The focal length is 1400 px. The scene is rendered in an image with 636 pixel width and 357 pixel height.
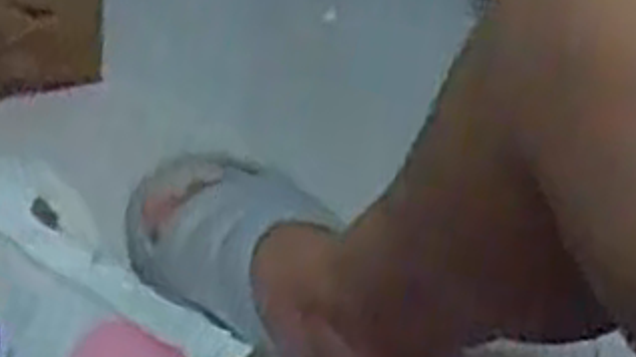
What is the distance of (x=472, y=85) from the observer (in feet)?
1.594

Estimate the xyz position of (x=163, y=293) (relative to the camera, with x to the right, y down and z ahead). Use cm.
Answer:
(-9.6, 7.2, 87.1)

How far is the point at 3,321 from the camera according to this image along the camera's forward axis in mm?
817

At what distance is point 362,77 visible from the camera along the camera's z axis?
1137 mm

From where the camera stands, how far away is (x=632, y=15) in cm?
43.5

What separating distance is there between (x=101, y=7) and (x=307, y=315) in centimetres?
41.6

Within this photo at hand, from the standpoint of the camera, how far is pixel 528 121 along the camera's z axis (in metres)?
0.463

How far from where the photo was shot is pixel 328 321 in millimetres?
782

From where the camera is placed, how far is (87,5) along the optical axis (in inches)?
42.06

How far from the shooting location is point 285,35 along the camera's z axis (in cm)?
111.9

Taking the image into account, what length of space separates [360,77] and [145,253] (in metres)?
0.319

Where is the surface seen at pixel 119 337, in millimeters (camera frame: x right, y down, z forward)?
(-113, 91, 798)

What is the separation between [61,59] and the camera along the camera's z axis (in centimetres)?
99.0

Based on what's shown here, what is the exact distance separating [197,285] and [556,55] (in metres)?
0.450

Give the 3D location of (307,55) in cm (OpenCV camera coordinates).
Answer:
(-0.8, -9.9, 112.4)

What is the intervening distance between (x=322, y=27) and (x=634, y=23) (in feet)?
2.252

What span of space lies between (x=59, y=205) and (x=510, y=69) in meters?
0.480
